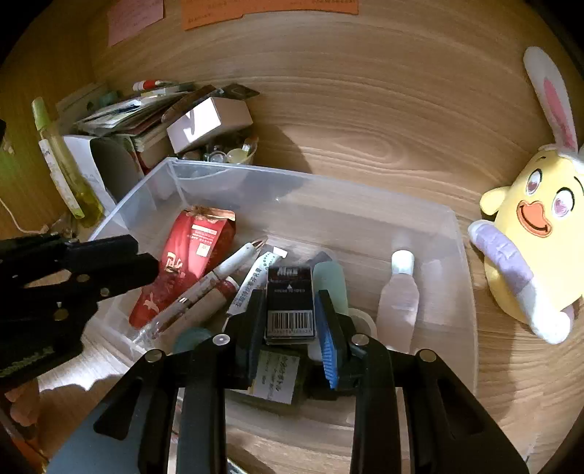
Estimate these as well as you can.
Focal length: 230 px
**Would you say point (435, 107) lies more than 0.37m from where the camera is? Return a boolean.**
false

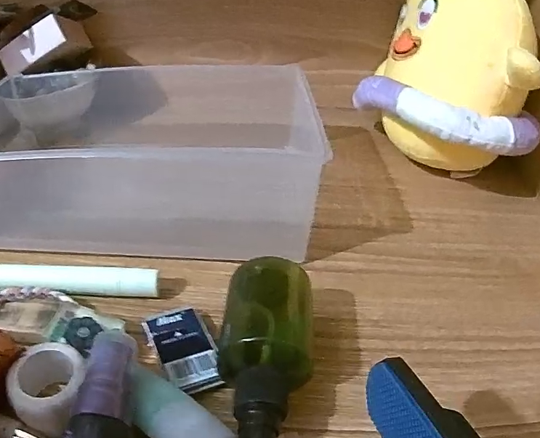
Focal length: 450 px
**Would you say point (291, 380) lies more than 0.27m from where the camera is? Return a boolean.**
false

